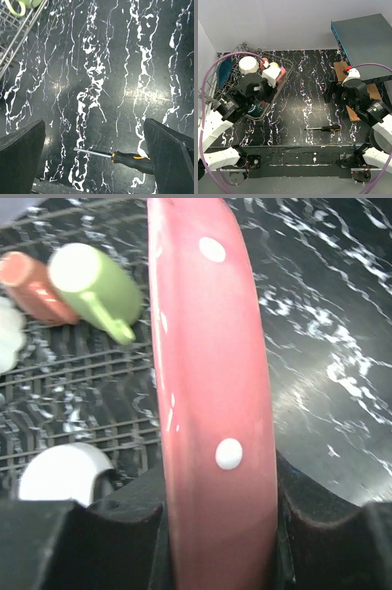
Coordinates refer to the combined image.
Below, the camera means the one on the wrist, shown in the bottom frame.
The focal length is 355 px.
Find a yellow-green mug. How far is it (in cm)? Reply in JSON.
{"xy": [95, 283], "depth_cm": 38.6}
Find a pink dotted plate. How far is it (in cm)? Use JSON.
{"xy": [209, 345], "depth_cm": 7.4}
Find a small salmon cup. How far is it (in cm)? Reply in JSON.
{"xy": [34, 287], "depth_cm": 41.5}
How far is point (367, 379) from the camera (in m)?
0.440
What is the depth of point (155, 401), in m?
0.463
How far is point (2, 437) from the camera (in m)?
0.473
